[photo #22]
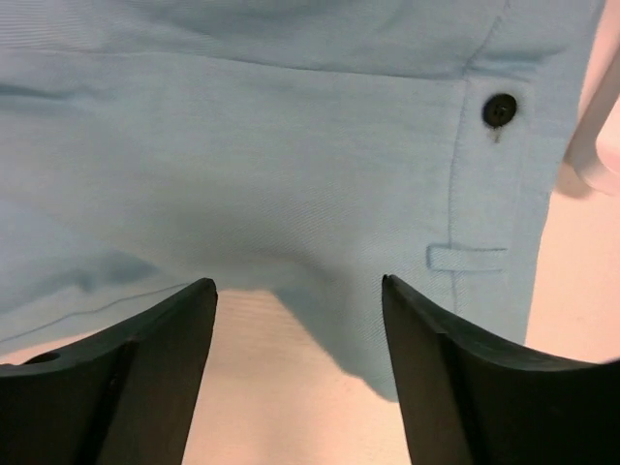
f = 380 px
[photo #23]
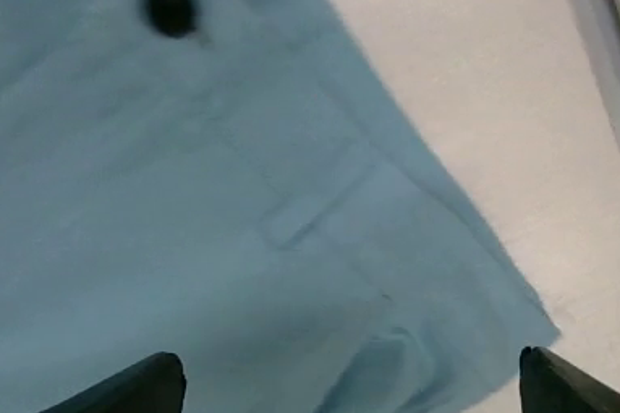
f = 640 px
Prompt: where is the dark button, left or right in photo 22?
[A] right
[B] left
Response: [A]

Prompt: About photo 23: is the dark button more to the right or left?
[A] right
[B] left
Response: [B]

